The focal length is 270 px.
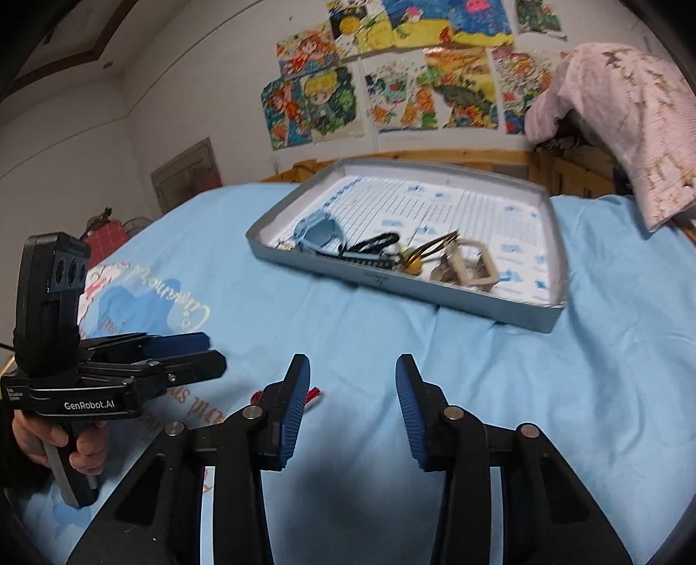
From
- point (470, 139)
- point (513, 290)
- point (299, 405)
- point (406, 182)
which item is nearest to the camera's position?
point (299, 405)

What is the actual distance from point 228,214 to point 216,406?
1.008 ft

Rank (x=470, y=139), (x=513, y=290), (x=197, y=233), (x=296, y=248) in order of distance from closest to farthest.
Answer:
(x=513, y=290)
(x=296, y=248)
(x=197, y=233)
(x=470, y=139)

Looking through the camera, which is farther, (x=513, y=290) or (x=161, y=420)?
(x=513, y=290)

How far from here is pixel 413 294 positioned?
22.5 centimetres

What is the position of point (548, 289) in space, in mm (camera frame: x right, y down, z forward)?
(192, -3, 207)

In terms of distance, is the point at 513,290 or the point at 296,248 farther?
the point at 296,248

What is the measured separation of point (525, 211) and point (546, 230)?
0.06 meters

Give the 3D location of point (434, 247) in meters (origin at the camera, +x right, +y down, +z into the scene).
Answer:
(0.090, -0.048, 0.272)

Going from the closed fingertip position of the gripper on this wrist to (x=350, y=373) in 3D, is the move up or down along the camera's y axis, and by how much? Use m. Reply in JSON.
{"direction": "down", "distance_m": 0.021}

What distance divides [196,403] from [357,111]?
1.17 m

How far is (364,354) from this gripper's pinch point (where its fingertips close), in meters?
0.07

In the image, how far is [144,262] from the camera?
31.7 centimetres

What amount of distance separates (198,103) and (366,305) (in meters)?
1.77

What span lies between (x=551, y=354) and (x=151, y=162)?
254.6 cm

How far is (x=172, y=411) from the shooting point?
6.79 inches

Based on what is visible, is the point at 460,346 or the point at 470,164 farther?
the point at 470,164

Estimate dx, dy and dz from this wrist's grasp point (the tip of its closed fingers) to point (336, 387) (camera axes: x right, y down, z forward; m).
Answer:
(-0.010, 0.028, 0.044)

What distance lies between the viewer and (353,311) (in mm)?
238

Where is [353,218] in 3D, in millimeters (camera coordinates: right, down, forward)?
(4, -95, 335)

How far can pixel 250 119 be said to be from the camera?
112.8 cm

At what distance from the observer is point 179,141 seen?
1.35 m

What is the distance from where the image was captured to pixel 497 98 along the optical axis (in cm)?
70.6

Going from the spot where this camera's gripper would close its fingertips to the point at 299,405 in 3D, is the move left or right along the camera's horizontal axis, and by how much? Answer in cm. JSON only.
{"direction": "left", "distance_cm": 2.0}

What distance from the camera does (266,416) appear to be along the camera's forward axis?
2.95 inches

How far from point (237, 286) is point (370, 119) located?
1.01 meters

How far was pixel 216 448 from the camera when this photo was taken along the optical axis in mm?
64
